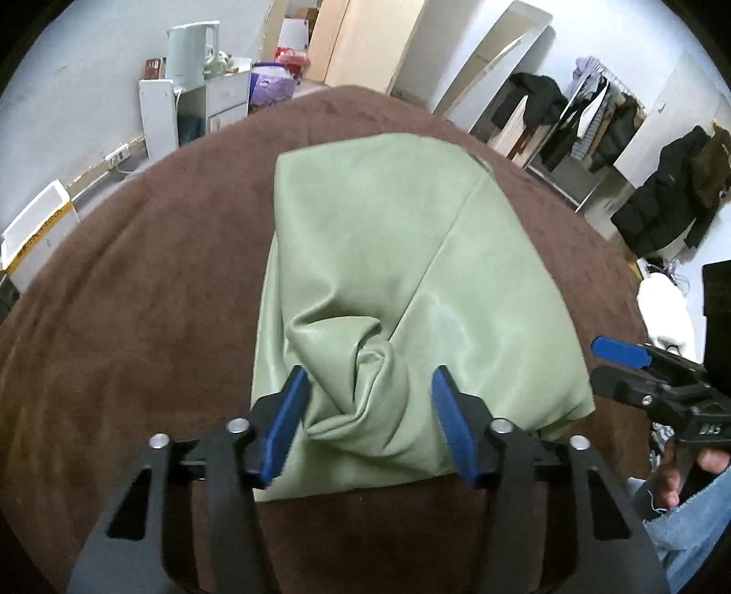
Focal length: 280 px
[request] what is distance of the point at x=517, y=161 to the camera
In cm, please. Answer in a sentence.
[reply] In camera coordinates, the point at x=517, y=161 has a depth of 157.5cm.
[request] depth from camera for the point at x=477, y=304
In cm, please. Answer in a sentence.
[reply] Along the camera's viewing axis, the point at x=477, y=304 is 15.9cm out.
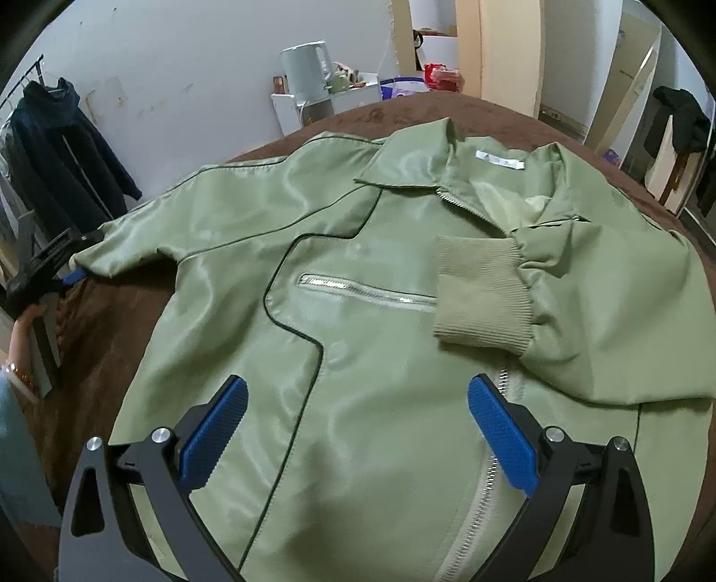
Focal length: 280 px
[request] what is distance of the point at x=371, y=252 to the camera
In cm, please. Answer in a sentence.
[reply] In camera coordinates, the point at x=371, y=252 has a depth of 23.9cm.
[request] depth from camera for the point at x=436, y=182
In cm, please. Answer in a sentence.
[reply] Along the camera's viewing axis, the point at x=436, y=182 is 25.6cm out.
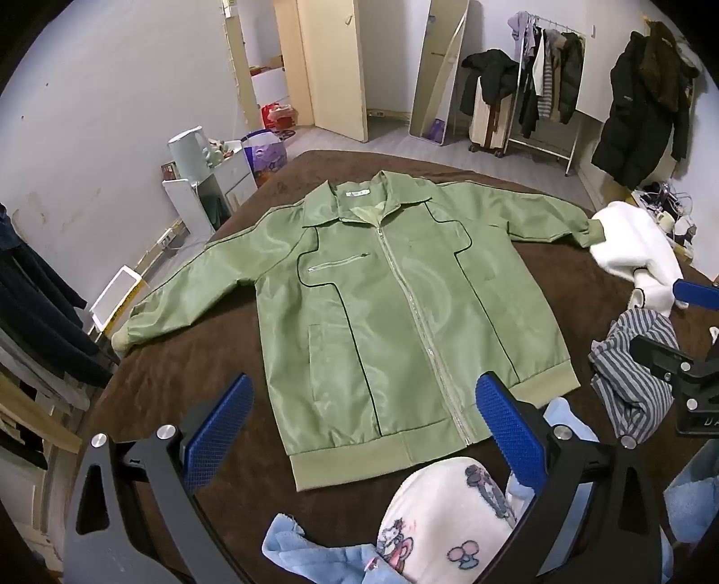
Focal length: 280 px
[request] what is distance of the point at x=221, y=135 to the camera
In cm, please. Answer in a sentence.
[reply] In camera coordinates, the point at x=221, y=135 has a depth of 132.9cm.
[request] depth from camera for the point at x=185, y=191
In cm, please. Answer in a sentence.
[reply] Along the camera's viewing axis, the point at x=185, y=191 is 106.1cm out.
